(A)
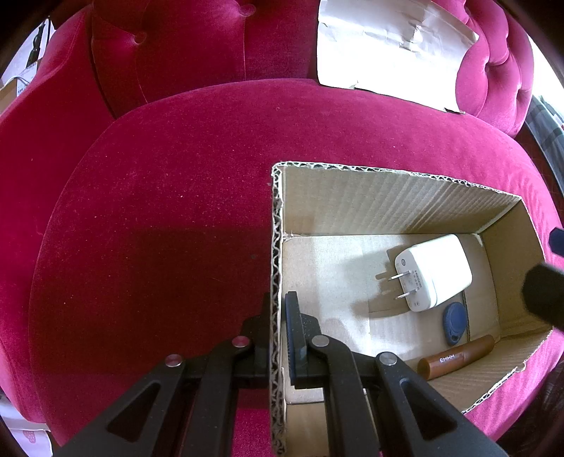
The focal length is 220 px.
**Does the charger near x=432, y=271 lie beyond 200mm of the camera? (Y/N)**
N.

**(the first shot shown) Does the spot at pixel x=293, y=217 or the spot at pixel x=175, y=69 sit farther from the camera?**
The spot at pixel x=175, y=69.

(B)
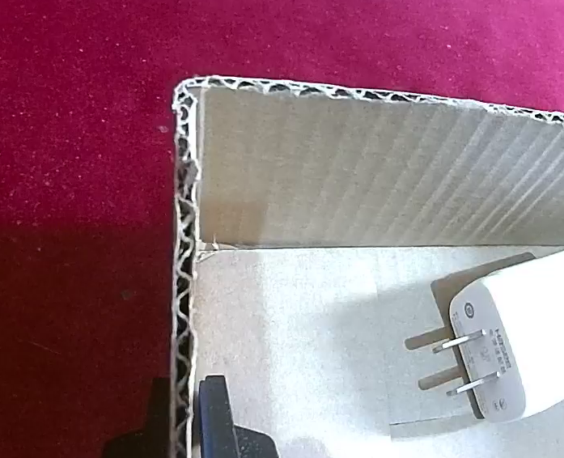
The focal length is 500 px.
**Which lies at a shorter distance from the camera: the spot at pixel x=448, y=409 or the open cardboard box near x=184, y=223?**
The open cardboard box near x=184, y=223.

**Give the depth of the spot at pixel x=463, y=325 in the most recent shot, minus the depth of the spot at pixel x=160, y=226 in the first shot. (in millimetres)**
-41mm.

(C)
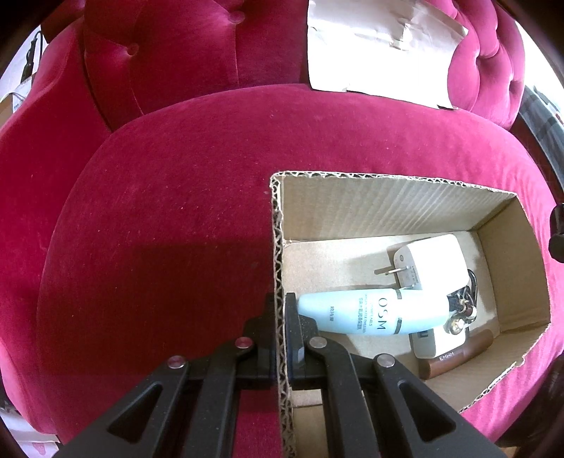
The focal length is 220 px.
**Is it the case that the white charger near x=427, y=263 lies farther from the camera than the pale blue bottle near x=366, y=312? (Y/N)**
Y.

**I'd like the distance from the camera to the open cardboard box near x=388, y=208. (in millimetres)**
158mm.

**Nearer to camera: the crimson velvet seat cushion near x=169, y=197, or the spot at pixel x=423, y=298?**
The spot at pixel x=423, y=298.

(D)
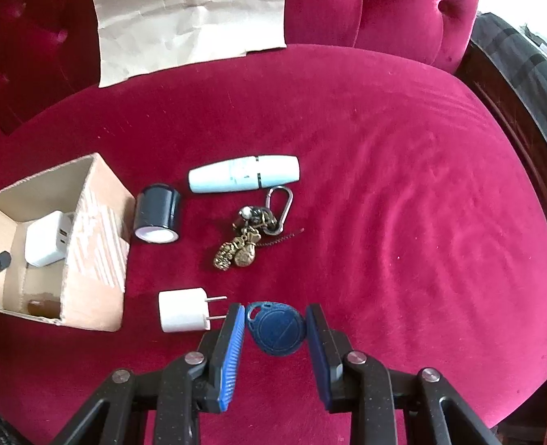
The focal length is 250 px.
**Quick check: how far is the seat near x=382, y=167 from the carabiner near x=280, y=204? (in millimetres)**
107mm.

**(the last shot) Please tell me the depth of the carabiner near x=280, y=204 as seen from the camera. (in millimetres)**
200mm.

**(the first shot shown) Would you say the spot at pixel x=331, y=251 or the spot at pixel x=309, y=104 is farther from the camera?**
The spot at pixel x=309, y=104.

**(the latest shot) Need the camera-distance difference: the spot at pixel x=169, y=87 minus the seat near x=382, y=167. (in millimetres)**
54mm.

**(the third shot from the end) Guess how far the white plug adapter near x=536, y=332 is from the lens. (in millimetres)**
138mm.

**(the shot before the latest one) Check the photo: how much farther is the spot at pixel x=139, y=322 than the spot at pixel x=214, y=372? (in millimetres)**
108mm.

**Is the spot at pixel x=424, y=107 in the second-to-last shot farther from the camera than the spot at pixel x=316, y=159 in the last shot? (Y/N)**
Y.

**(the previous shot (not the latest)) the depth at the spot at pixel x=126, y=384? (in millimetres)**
143mm.

